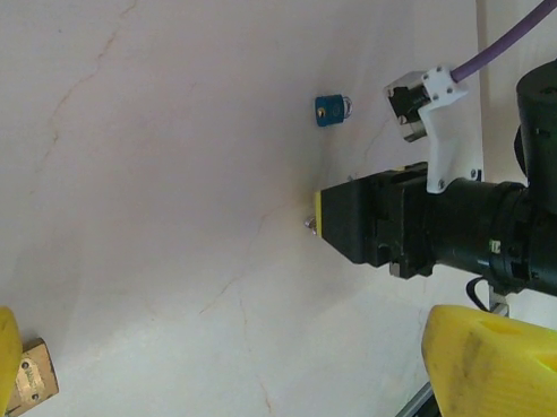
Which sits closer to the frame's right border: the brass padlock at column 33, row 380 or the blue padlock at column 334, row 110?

the blue padlock

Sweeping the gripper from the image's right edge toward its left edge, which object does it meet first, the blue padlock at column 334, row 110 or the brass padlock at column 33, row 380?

the blue padlock

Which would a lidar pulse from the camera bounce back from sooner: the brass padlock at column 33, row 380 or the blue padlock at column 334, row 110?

the brass padlock

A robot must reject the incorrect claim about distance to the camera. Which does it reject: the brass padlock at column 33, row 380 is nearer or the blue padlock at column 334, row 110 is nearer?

the blue padlock is nearer

